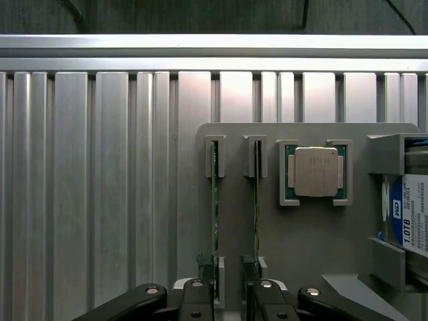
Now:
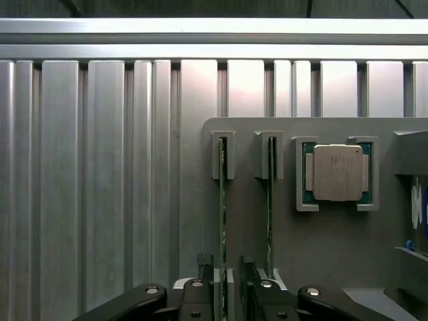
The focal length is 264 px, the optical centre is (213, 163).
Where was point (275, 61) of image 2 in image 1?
[262, 73]
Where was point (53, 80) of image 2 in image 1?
[65, 89]
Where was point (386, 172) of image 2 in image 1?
[360, 171]
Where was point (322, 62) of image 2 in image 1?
[304, 73]
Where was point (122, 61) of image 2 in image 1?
[126, 73]
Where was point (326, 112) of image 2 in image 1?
[307, 118]
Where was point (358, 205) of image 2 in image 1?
[334, 200]
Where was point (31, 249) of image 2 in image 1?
[45, 240]
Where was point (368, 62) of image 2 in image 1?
[345, 73]
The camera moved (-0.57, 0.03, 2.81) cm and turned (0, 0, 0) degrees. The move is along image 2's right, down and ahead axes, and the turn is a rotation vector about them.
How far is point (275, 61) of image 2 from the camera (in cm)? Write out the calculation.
Same point in image 1: (262, 73)
Lens distortion: small
Without the rotation = (262, 73) rotated by (0, 0, 0) degrees = (262, 73)
Disparity in x = 262 − 275 = -13 px
Pixels from centre = 262 − 213 = 49 px
Depth = (focal length × move right − pixels from centre × move ahead) / disparity = (264 × (-0.57) − 49 × 2.81) / (-13) = (-150.48 − 137.69) / (-13) = -288.17 / (-13) = 22.2 cm
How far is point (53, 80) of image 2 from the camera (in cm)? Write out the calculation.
Same point in image 1: (65, 89)
Lens distortion: small
Without the rotation = (65, 89) rotated by (0, 0, 0) degrees = (65, 89)
Disparity in x = 65 − 53 = 12 px
Pixels from centre = 65 − 213 = -148 px
Depth = (focal length × move right − pixels from centre × move ahead) / disparity = (264 × (-0.57) − (-148) × 2.81) / 12 = (-150.48 − (-415.88)) / 12 = 265.4 / 12 = 22.1 cm
